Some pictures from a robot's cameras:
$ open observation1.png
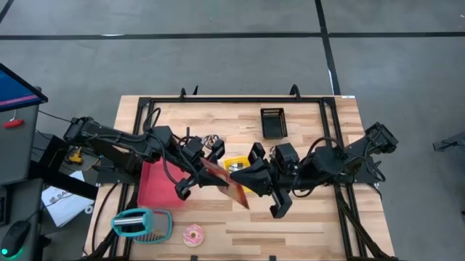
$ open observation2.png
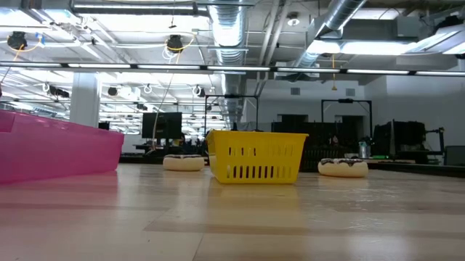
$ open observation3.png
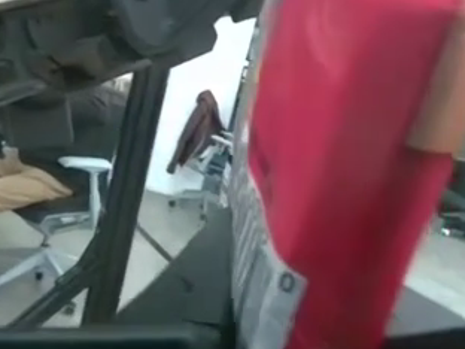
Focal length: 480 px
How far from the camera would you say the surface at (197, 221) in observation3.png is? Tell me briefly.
4.55 m.
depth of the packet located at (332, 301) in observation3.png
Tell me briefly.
0.06 m.
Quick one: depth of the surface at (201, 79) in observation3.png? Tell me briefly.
Roughly 4.72 m.
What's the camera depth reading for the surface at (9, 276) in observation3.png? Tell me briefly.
2.50 m.
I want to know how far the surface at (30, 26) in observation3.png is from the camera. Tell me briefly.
About 0.14 m.
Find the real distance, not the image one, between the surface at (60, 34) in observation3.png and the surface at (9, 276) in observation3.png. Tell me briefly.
About 2.66 m.
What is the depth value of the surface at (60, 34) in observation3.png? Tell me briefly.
Roughly 0.14 m.
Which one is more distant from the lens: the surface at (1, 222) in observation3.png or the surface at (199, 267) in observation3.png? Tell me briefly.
The surface at (1, 222) in observation3.png, I'd say.
